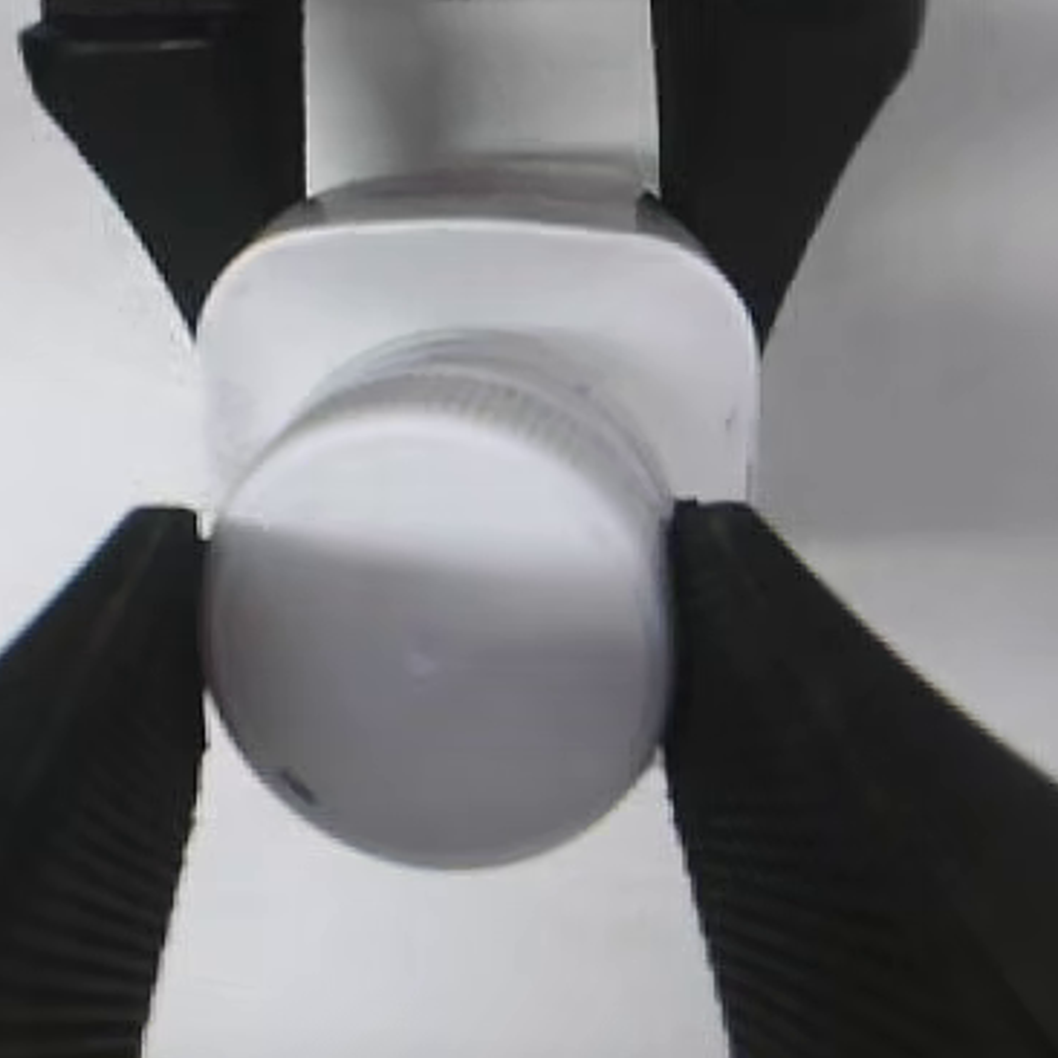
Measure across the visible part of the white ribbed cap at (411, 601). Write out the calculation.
Actual span ~ 3.7 cm
Edge pixels: (206, 601), (666, 601)
Span in pixels = 666 - 206 = 460 px
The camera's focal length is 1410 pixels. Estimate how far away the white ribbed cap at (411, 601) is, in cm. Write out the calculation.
Depth = focal length * actual span / span in pixels = 1410 * 3.7 / 460 = 11.3 cm
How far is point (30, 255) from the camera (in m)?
0.238
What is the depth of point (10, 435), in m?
0.240
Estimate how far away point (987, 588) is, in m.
0.230
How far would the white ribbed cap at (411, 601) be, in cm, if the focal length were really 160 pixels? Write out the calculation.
Depth = focal length * actual span / span in pixels = 160 * 3.7 / 460 = 1.3 cm
